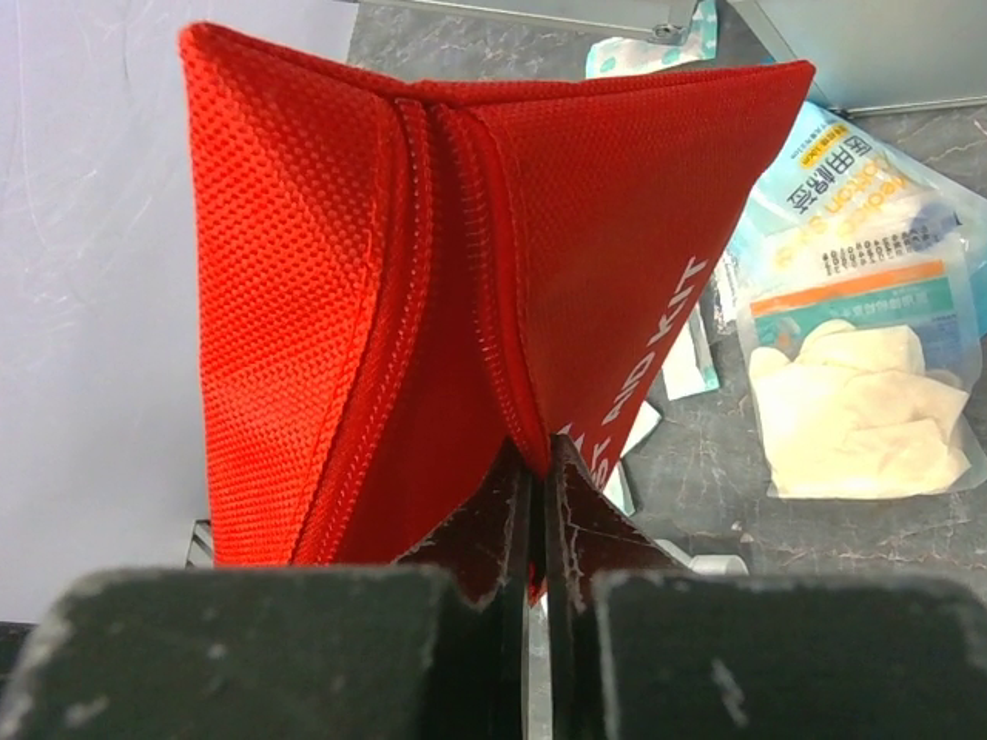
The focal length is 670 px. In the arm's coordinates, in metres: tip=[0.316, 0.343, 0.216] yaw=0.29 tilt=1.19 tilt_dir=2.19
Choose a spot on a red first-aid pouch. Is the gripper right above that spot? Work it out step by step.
Red first-aid pouch: pixel (461, 232)
Where the gripper would land: (540, 447)
Offset right in the picture ≈ 0.030 m, after correcting for the viewing angle (in raw pixels, the point is left of the landing spot)
Offset up in the picture ≈ 0.027 m
Picture right, in the arm's axes = (cos(yaw), sin(yaw)) = (cos(0.29), sin(0.29)) = (0.958, 0.286)
Picture up, in the arm's axes = (-sin(yaw), cos(yaw)) = (-0.286, 0.958)
Move = offset right × picture right + offset up × picture up = 0.030 × (0.958, 0.286) + 0.027 × (-0.286, 0.958) = (0.021, 0.034) m
Goal = tip + move = (0.316, 0.343) + (0.021, 0.034) = (0.337, 0.377) m
Distance to move = √(0.021² + 0.034²) = 0.040 m
Lined up (within 0.02 m)? 0.040 ≥ 0.02, so no
